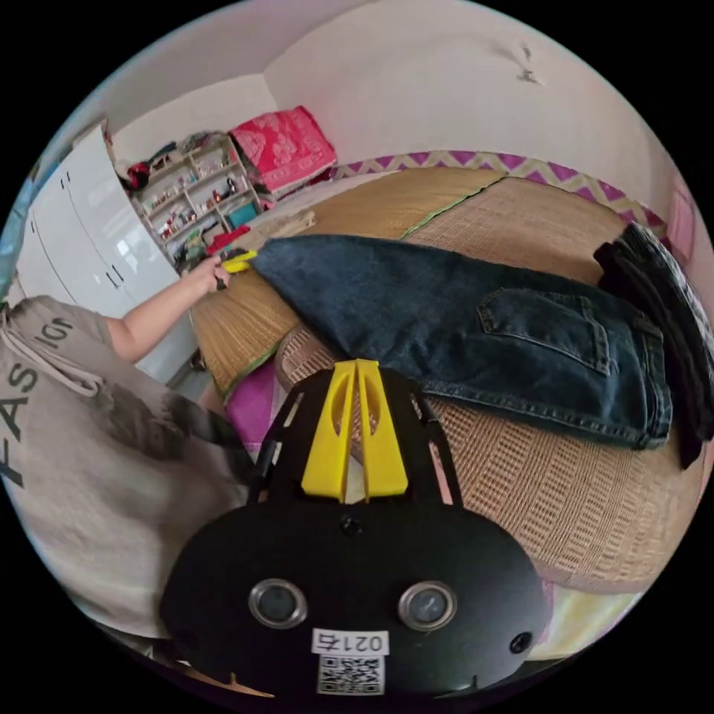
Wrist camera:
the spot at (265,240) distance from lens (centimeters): 71.8
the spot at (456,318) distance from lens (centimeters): 27.0
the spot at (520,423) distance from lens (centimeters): 19.3
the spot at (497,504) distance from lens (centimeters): 15.7
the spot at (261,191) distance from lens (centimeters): 167.2
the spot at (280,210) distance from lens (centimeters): 147.6
